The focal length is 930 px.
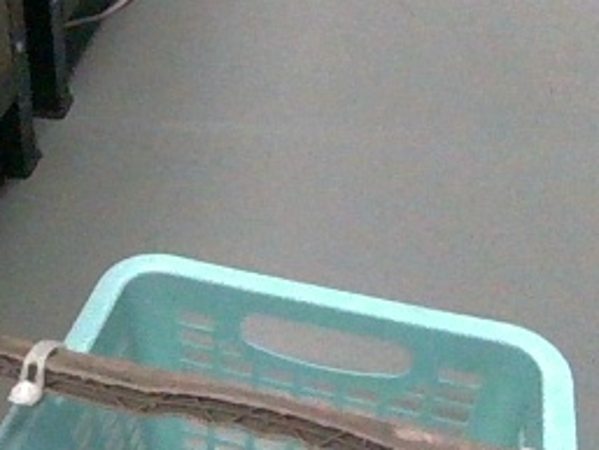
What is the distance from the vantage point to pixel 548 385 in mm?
542

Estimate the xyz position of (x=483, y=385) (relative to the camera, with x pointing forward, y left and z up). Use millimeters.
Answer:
(586, -110, -95)

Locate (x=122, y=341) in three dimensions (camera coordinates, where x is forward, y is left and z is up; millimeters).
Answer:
(596, 113, -73)

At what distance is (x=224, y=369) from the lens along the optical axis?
2.073 ft

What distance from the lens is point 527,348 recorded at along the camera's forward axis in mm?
561

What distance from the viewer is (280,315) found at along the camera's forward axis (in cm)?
59.0

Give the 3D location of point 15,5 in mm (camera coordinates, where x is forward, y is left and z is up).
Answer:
(894, 284, 218)

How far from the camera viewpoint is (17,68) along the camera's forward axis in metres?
0.922

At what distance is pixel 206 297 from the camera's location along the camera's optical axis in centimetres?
59.2

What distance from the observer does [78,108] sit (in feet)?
3.663

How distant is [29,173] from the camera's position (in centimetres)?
100.5

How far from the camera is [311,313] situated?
59.0 cm
